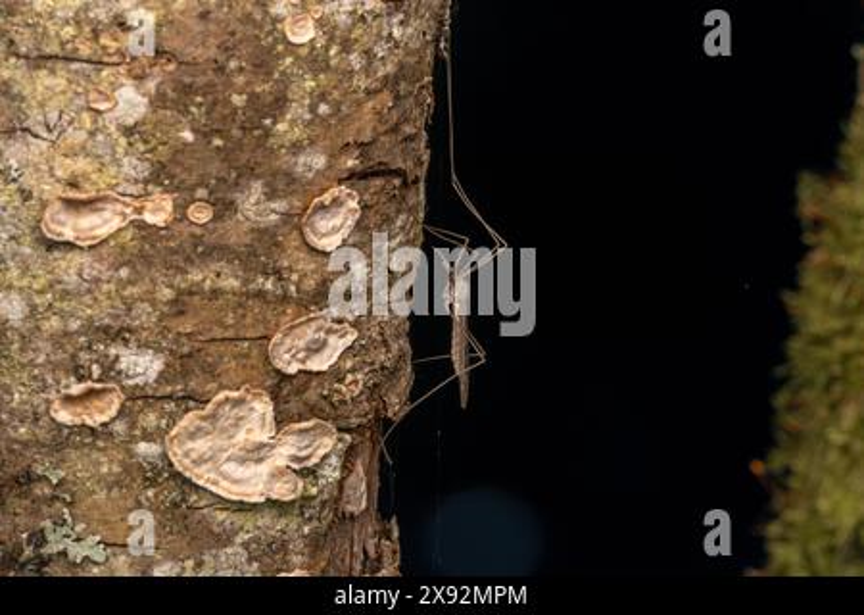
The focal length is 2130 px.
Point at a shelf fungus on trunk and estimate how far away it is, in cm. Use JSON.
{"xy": [246, 448], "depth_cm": 27.7}
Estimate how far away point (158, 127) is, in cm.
26.8
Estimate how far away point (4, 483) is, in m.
0.28
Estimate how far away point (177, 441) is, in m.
0.28
